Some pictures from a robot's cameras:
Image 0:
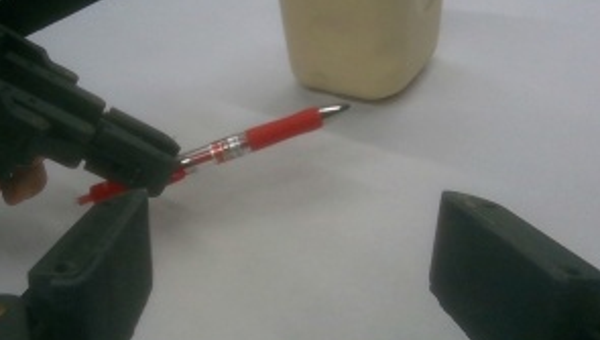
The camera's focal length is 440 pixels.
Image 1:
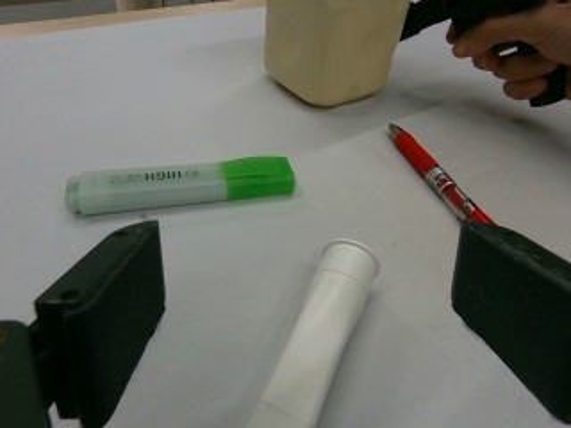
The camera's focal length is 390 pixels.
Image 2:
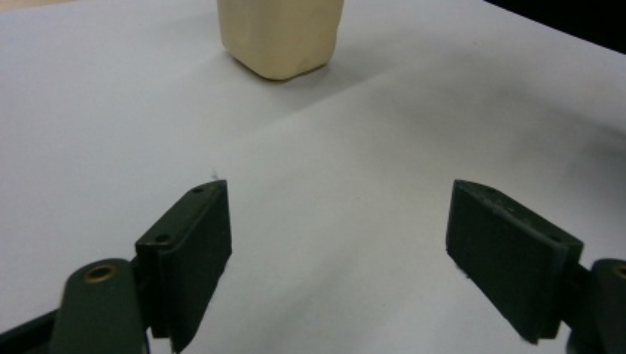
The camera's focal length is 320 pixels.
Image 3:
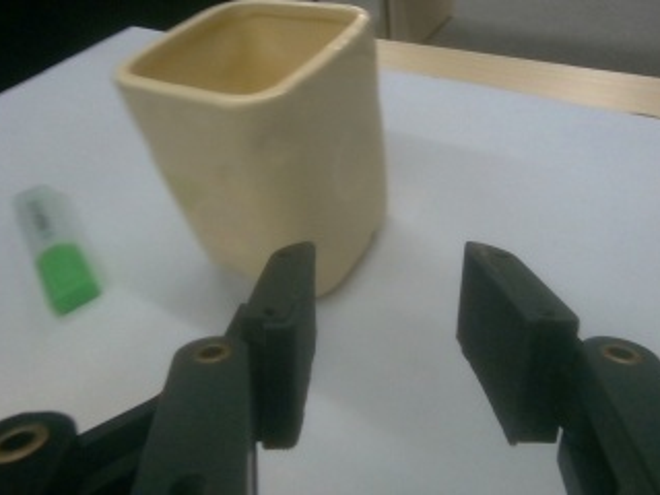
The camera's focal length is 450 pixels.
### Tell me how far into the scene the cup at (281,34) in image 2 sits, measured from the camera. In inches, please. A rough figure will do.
9 in.

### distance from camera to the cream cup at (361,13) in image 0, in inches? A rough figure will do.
10 in.

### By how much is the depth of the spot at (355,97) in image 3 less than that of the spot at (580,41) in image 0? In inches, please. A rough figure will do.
6 in.

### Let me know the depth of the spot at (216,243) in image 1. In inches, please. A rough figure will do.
8 in.

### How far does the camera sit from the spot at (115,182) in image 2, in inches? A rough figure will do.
7 in.

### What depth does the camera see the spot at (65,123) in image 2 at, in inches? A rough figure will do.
8 in.

